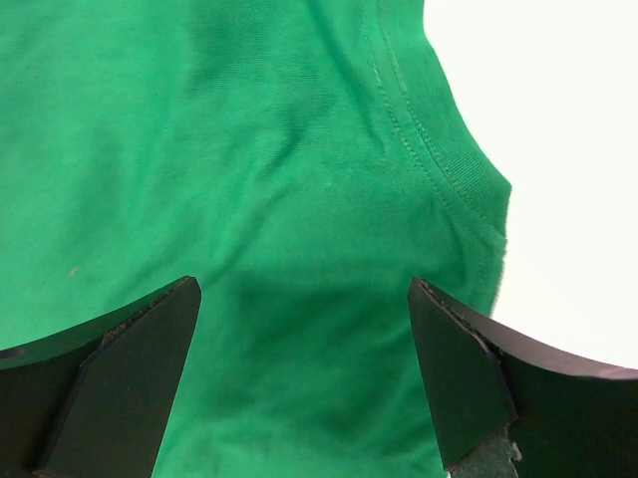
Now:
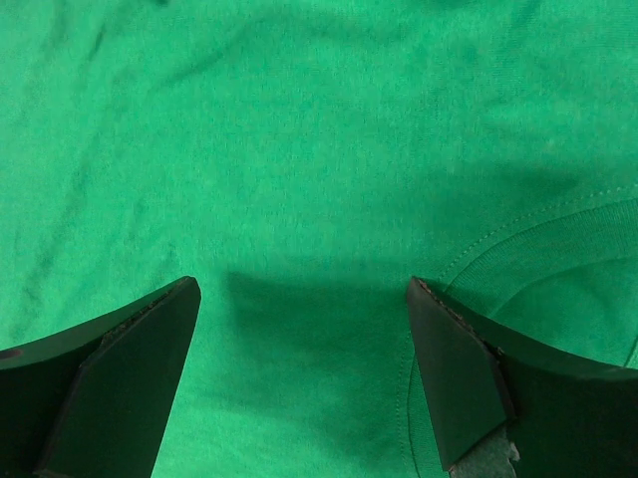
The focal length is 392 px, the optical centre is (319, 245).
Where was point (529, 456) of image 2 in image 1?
on the gripper
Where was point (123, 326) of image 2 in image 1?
on the gripper
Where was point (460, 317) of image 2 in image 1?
on the gripper
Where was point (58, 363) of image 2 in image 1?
on the gripper
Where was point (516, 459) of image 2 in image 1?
on the gripper
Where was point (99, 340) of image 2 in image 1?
on the gripper
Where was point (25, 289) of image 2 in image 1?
hidden
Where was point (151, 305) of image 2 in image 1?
on the gripper
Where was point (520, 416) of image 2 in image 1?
on the gripper
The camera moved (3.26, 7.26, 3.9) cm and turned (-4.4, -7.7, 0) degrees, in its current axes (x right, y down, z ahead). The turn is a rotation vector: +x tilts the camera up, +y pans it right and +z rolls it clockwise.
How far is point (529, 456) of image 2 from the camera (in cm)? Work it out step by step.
Match in image 1: it moves with the camera, so can't triangulate
Estimated depth ≈ 6.8 cm
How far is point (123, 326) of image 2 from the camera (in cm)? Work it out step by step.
Match in image 1: it moves with the camera, so can't triangulate
Estimated depth ≈ 9.5 cm
